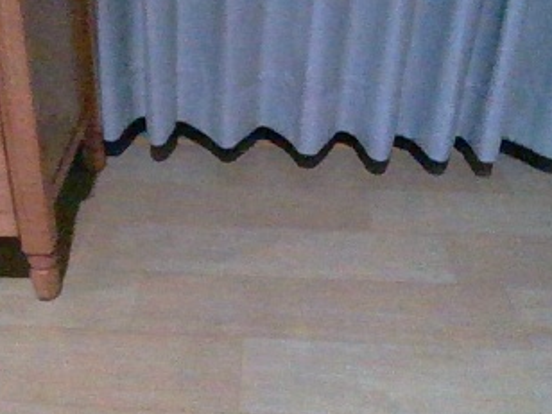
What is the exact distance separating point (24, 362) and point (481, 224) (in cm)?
71.6

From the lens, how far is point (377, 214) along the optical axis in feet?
3.83

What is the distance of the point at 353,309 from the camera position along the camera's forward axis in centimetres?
96.3

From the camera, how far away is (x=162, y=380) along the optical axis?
0.83 meters

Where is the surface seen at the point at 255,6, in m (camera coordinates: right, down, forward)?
(-0.033, -0.312, 1.109)

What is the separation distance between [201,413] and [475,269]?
47.0cm

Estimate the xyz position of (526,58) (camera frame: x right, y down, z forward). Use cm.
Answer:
(39.7, -23.8, 117.5)

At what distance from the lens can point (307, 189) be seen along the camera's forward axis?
4.036ft

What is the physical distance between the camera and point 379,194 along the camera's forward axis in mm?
1220

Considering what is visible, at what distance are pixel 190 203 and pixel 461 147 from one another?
537 millimetres

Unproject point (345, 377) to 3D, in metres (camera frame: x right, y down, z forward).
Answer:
(0.080, 0.201, 0.854)

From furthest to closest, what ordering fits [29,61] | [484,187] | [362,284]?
[484,187], [362,284], [29,61]

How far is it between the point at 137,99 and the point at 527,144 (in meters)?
0.67

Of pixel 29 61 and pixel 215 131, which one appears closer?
pixel 29 61

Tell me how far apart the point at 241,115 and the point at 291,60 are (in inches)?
4.98

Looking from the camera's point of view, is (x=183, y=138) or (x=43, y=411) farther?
(x=183, y=138)

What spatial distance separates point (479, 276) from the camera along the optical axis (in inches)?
40.85

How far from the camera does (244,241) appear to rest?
3.573 ft

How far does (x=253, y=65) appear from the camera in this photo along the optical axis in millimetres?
1173

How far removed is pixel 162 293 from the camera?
3.190 feet

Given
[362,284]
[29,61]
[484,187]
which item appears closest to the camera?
[29,61]

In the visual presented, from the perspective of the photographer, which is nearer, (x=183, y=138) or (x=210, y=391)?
(x=210, y=391)

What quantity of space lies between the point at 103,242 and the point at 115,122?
0.24 metres
